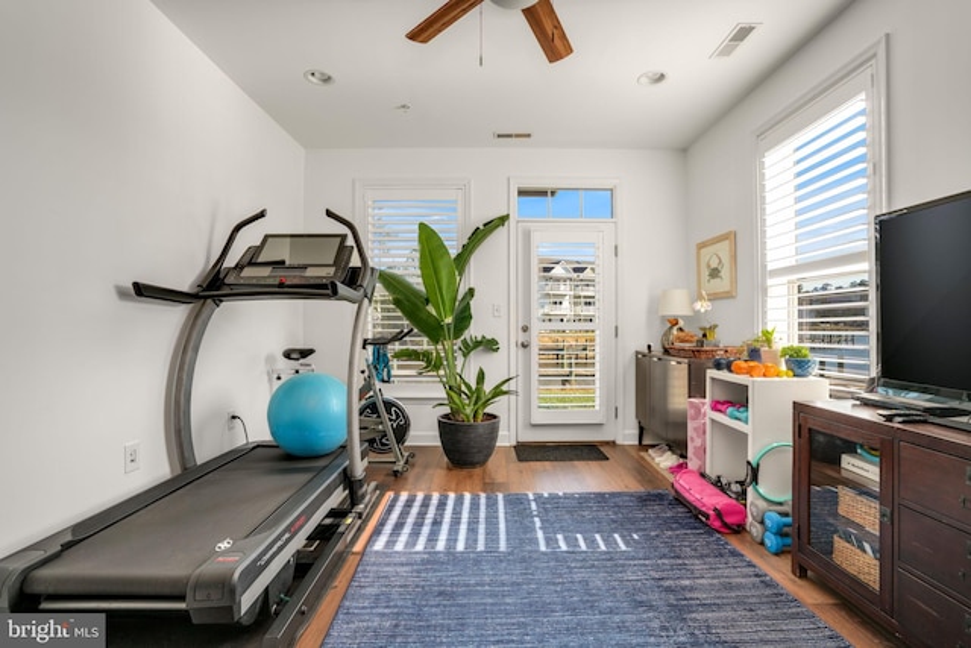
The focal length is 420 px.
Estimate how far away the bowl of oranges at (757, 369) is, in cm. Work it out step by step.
Edge pixels: (730, 365), (792, 374)
Actual span ≈ 34.1 cm
Span in the image = sqrt((792 - 730)^2 + (374 - 365)^2) = 63 px
Distance = focal length * actual span / span in the image = 420 * 34.1 / 63 = 227.3 cm
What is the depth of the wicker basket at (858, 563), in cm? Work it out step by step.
Edge pixels: (835, 534), (878, 591)
Actual span ≈ 26.8 cm
Span in the image = sqrt((878 - 835)^2 + (591 - 534)^2) = 71 px
Distance = focal length * actual span / span in the image = 420 * 26.8 / 71 = 158.5 cm
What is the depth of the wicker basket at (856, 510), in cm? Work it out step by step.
Edge pixels: (838, 486), (878, 534)
Actual span ≈ 23.9 cm
Span in the image = sqrt((878 - 838)^2 + (534 - 486)^2) = 62 px
Distance = focal length * actual span / span in the image = 420 * 23.9 / 62 = 161.9 cm
